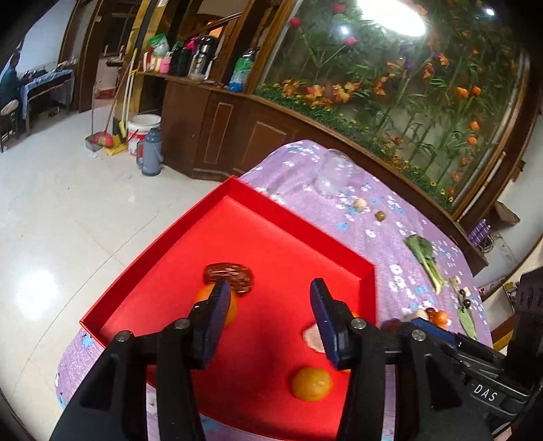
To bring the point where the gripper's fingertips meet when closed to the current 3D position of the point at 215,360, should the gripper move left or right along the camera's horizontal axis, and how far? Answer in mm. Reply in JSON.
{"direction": "left", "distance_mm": 44}

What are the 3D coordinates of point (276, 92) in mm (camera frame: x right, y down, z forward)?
(34, -921, 1191)

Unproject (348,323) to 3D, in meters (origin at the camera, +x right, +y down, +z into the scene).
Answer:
(0.032, 0.039, 0.076)

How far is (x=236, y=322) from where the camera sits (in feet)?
0.557

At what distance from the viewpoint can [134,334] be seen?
0.122 metres

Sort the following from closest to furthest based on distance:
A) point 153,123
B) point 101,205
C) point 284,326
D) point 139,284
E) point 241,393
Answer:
point 241,393, point 139,284, point 284,326, point 101,205, point 153,123

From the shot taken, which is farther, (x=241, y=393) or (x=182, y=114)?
(x=182, y=114)

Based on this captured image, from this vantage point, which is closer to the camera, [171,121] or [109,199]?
[109,199]

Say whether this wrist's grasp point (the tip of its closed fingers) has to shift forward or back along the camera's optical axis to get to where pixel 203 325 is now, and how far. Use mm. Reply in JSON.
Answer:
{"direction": "back", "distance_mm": 56}

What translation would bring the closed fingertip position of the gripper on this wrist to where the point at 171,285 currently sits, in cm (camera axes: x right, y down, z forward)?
(-8.8, 1.5, 3.6)

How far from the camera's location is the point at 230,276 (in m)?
0.174

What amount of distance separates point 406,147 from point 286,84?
0.919 meters

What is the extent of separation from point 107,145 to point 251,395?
7.131ft

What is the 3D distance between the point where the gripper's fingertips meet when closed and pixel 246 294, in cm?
7.4

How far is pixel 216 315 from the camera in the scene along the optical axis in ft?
0.285

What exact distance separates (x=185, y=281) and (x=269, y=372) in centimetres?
11.1

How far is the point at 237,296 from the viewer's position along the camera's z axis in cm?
18.8

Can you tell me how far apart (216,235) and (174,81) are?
1463mm

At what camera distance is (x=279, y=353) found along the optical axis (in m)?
0.164

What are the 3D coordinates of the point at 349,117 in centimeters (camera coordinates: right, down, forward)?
(51.6, -73.4, 116.4)

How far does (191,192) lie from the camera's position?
1.427 m

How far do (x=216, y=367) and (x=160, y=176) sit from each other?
161.3cm

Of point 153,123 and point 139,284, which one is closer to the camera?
point 139,284

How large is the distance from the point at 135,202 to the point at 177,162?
48.4 centimetres

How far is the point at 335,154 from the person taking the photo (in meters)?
0.393

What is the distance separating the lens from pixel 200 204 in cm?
20.9

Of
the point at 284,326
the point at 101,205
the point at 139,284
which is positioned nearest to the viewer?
the point at 139,284
